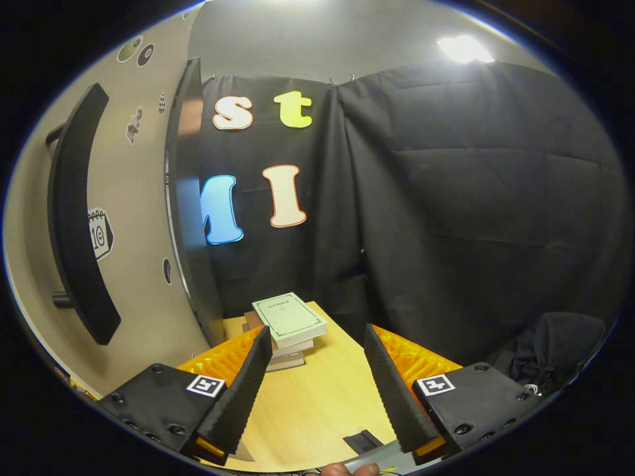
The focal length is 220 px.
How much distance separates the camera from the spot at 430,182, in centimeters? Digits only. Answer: 72.0
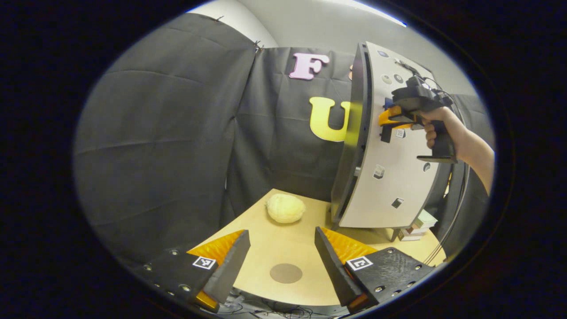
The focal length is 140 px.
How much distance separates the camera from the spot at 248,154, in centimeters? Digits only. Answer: 108.0
